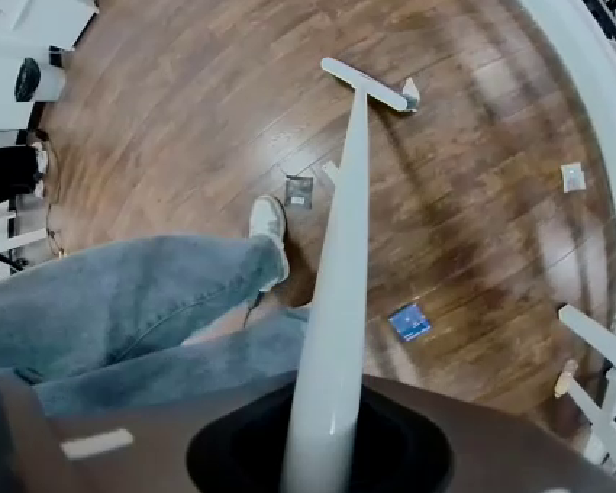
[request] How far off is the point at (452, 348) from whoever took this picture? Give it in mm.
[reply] 622 mm.
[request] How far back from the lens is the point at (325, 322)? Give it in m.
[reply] 0.096 m.
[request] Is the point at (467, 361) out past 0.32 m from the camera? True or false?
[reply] True.
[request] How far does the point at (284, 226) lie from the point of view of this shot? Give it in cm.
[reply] 65.5 cm.
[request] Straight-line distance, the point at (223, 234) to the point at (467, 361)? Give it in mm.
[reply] 988 mm.
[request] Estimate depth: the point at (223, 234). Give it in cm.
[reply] 71.8 cm.
